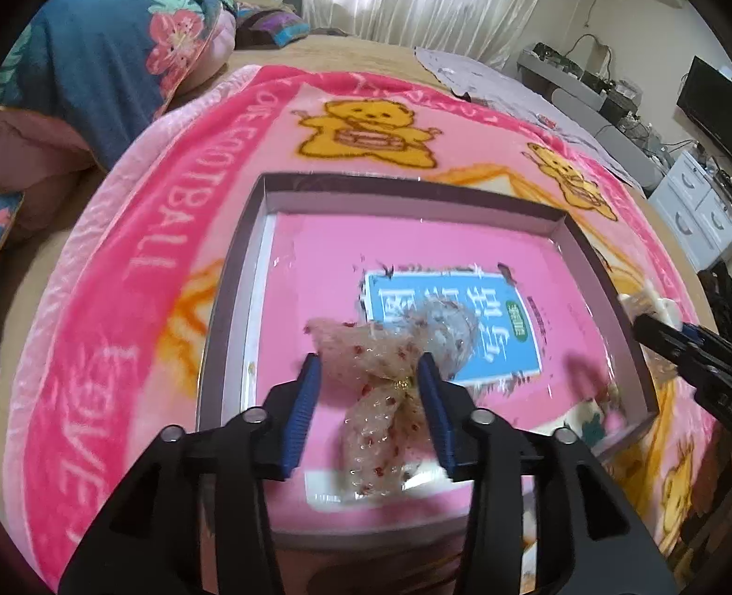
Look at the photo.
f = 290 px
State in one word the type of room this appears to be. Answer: Bedroom
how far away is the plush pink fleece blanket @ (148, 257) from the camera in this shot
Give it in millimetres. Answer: 178 mm
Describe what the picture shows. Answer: A black gripper reaches into a shallow open box with a pink interior, where a sheer dotted bow lies near a blue label, on a pink blanket decorated with yellow bears.
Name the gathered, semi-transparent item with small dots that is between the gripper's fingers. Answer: a sheer dotted fabric bow
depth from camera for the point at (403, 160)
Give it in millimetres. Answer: 295 mm
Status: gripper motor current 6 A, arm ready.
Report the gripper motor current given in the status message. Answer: The gripper motor current is 6 A.
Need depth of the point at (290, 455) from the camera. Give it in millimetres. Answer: 68 mm
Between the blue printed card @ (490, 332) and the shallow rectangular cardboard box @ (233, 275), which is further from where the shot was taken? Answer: The blue printed card
